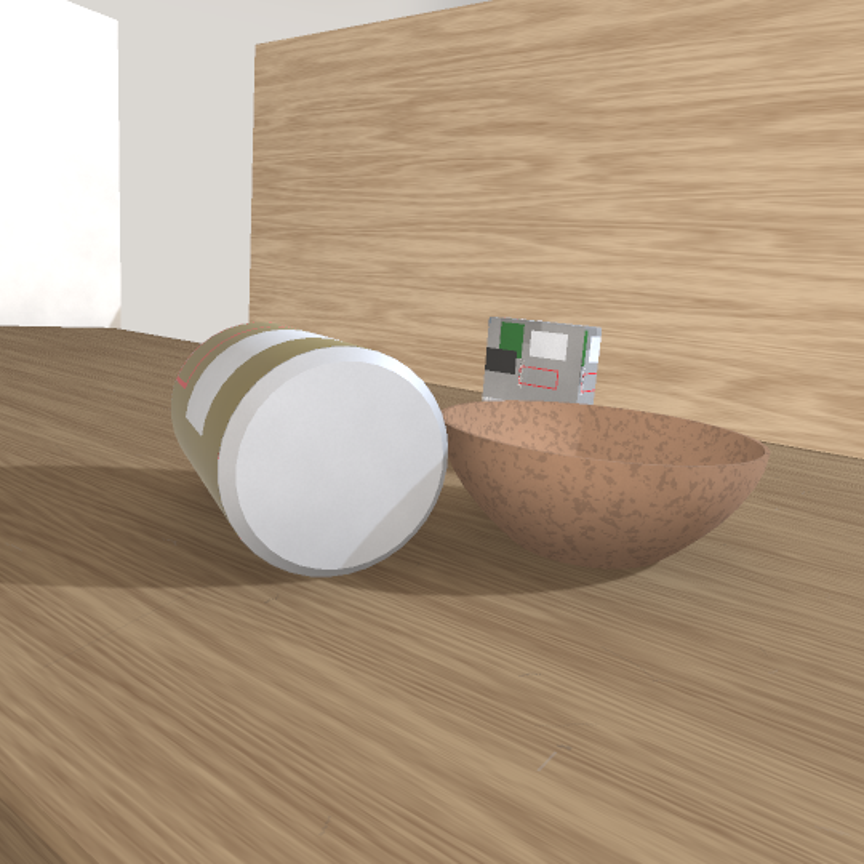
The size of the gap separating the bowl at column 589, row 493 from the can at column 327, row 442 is 0.6cm.
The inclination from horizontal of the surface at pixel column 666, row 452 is 63 deg.
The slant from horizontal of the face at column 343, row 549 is 90 deg.
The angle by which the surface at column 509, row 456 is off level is 82 deg.
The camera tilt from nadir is 79 deg.
